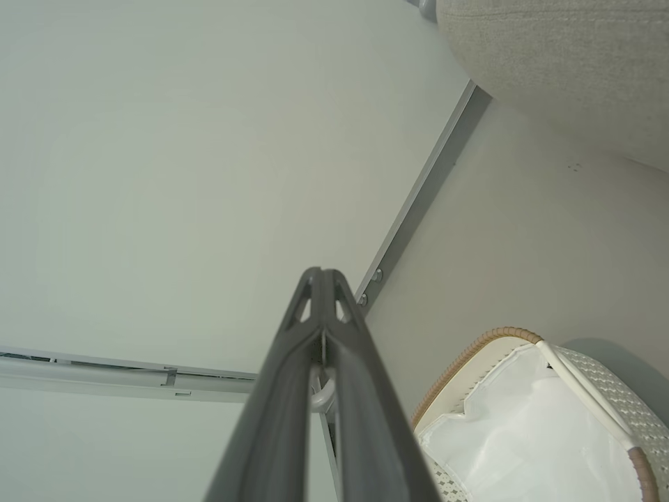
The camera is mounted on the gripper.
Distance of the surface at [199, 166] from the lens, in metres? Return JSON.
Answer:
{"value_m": 0.705}
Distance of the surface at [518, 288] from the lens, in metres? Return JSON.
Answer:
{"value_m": 0.616}
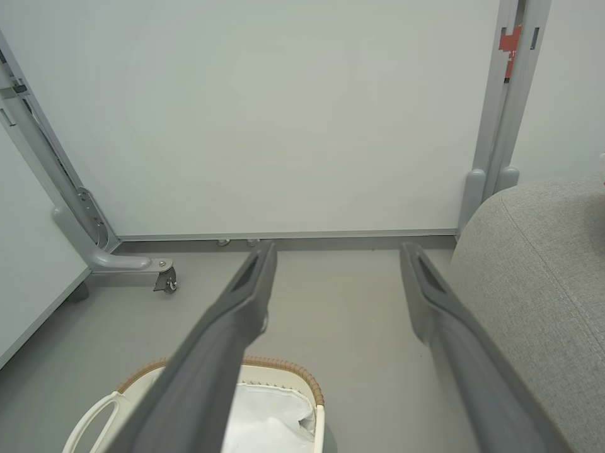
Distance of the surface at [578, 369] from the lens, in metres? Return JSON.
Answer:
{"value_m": 0.214}
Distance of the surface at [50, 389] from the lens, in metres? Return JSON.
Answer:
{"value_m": 0.674}
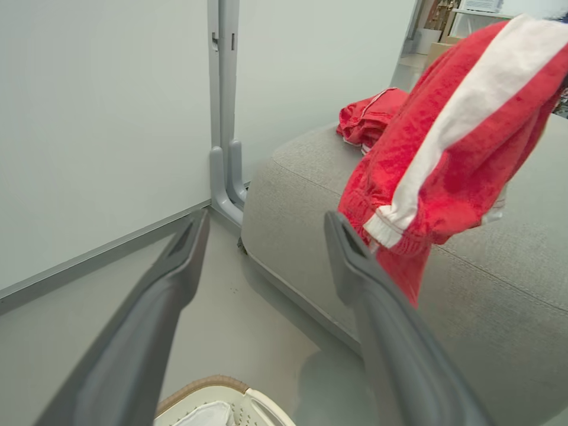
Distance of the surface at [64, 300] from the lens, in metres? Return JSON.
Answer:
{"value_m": 0.623}
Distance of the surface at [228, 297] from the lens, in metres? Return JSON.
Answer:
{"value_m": 0.703}
